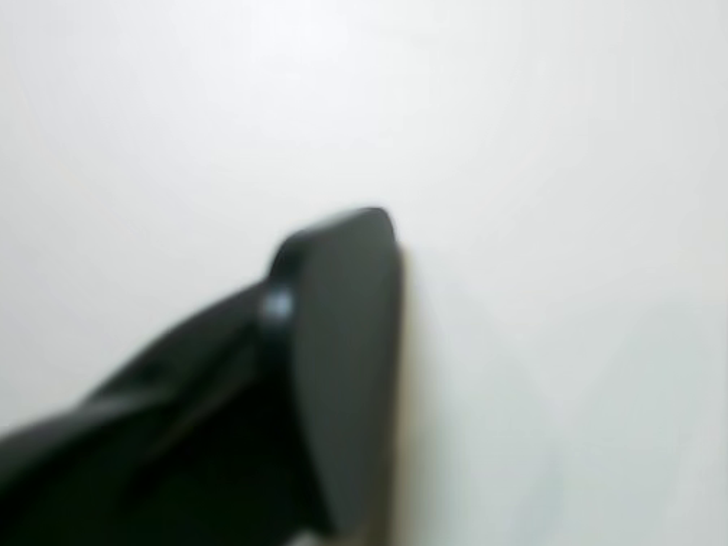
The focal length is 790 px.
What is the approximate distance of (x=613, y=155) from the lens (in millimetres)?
120

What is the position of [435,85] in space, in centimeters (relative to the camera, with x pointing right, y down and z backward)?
(1.2, -2.9, -12.6)

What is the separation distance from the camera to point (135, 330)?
12.8cm

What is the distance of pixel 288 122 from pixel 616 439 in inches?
2.76

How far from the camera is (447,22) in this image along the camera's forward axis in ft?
0.417

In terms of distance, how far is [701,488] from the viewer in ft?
0.363

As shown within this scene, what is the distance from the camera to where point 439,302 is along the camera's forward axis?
4.76 inches

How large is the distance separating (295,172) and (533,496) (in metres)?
0.061

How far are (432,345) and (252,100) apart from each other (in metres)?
0.047

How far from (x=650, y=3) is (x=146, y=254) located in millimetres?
87

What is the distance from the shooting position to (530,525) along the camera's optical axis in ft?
0.375

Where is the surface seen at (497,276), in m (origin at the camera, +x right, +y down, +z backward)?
(0.021, 0.001, -0.120)

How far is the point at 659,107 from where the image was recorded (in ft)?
0.391

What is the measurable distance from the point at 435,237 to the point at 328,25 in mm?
37

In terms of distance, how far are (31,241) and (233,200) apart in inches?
1.13

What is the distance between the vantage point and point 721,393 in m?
0.111

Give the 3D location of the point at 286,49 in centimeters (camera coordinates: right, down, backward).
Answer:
(-1.1, -3.4, -13.0)

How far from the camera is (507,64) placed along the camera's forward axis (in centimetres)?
12.5
